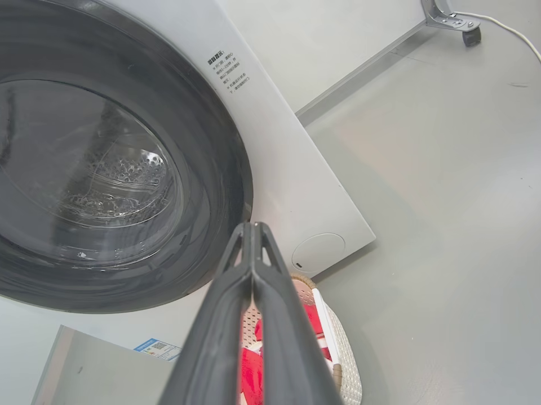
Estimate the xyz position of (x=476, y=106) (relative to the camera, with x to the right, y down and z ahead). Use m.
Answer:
(0.510, -0.239, 0.704)

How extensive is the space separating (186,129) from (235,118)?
0.07 metres

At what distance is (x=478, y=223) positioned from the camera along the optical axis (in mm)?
513

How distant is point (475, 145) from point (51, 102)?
2.575ft

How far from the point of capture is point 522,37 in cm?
75.5

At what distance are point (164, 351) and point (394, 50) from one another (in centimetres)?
126.9

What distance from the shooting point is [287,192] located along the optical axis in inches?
18.58

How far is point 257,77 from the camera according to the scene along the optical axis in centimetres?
36.7

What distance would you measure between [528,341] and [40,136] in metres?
0.73

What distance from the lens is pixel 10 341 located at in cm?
97.9

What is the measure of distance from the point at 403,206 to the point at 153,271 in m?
0.55

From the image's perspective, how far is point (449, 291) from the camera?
467 millimetres

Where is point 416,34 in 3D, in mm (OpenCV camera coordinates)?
(539, -622, 1070)

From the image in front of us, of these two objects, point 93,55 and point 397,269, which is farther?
point 397,269

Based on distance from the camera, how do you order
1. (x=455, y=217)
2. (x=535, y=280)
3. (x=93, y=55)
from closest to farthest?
(x=93, y=55)
(x=535, y=280)
(x=455, y=217)

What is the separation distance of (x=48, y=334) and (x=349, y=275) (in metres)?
1.26

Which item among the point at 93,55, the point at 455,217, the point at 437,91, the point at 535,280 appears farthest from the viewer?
the point at 437,91

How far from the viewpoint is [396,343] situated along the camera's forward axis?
461 millimetres

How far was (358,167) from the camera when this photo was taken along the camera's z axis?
2.685 feet

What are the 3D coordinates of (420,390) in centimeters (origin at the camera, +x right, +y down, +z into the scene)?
(22.8, 28.5, 39.7)

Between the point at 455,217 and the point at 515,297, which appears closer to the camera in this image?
the point at 515,297

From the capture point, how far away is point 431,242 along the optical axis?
0.54m
